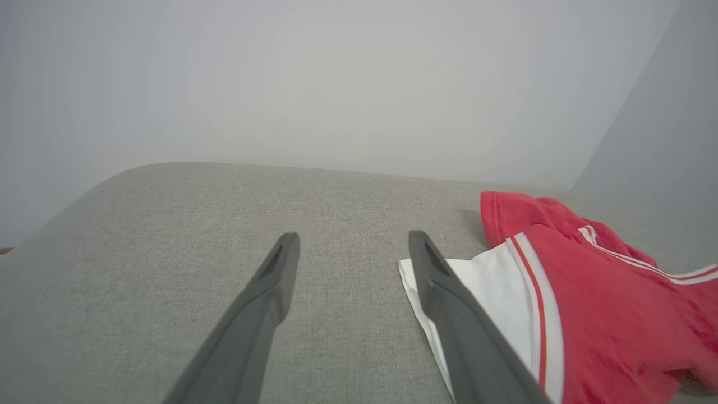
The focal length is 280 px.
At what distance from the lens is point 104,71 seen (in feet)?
1.48

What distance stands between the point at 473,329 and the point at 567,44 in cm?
69.4

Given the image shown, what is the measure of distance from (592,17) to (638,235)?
0.46 m

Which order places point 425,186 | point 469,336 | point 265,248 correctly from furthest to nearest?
1. point 425,186
2. point 265,248
3. point 469,336

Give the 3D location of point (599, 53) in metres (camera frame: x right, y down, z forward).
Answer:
(0.504, -0.292, 0.549)

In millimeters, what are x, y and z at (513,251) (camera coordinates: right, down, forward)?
(139, 53, 244)

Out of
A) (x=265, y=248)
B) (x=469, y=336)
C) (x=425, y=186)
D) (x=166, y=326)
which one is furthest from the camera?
(x=425, y=186)

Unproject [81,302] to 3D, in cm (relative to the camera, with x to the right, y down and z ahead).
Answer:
(-21.3, 8.5, 20.1)

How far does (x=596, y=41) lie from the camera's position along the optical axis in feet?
1.76

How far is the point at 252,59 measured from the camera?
475 mm

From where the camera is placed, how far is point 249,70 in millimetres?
485

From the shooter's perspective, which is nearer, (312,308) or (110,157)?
(312,308)

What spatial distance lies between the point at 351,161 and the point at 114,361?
1.652 ft

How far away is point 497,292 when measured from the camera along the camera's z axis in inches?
8.78

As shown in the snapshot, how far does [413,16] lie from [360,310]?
19.00 inches

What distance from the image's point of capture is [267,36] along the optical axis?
1.501 ft

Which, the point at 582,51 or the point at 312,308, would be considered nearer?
the point at 312,308

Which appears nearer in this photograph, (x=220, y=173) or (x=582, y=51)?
(x=220, y=173)

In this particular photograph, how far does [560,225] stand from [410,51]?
1.288ft

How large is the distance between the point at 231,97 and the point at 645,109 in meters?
0.96

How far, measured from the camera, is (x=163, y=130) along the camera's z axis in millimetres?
524

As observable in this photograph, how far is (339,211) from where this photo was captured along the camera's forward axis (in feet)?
1.02

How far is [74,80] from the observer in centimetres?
45.3
